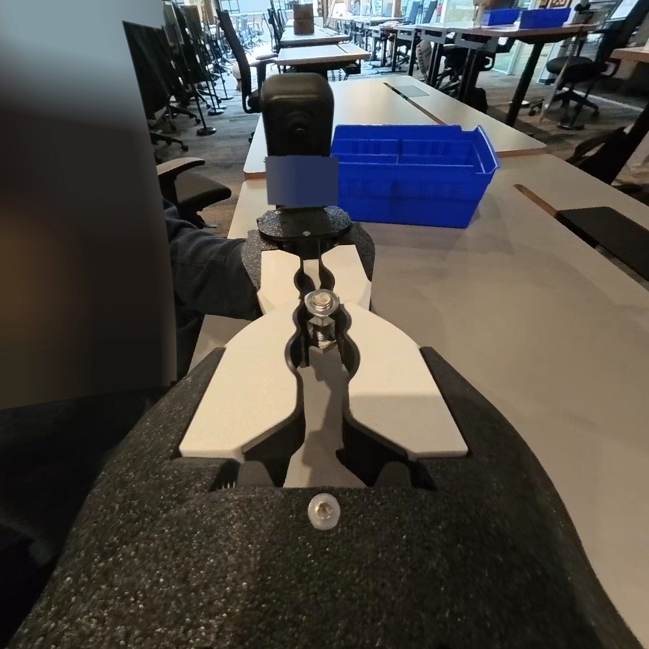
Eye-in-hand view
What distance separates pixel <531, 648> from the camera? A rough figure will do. 4 cm
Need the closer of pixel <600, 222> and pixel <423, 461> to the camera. Pixel <423, 461>
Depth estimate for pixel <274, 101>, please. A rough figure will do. 16 cm
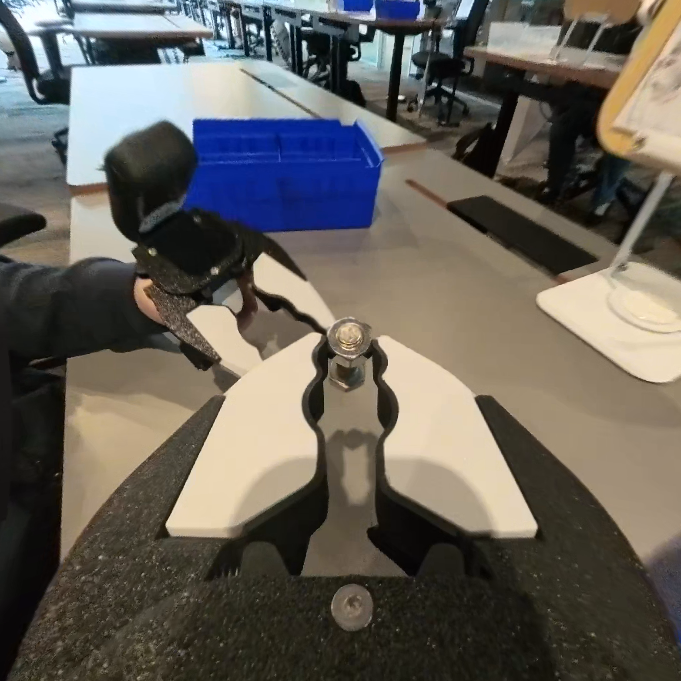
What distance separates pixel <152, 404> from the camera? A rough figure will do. 32 cm
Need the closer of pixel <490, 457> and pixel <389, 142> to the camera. Pixel <490, 457>
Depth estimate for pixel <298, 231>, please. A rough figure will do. 57 cm
